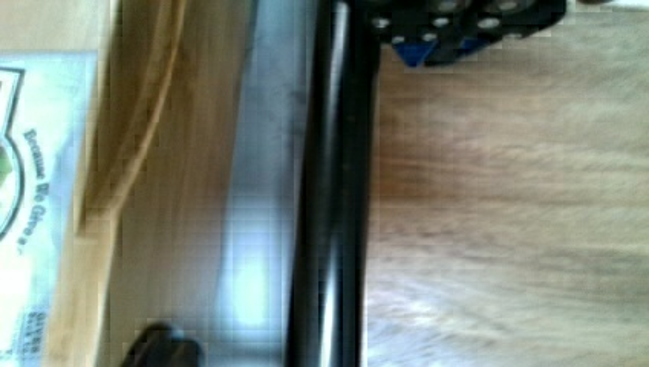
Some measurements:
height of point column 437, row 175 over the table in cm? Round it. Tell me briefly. It's 0 centimeters up.
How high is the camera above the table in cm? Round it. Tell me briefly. The camera is at 20 centimeters.
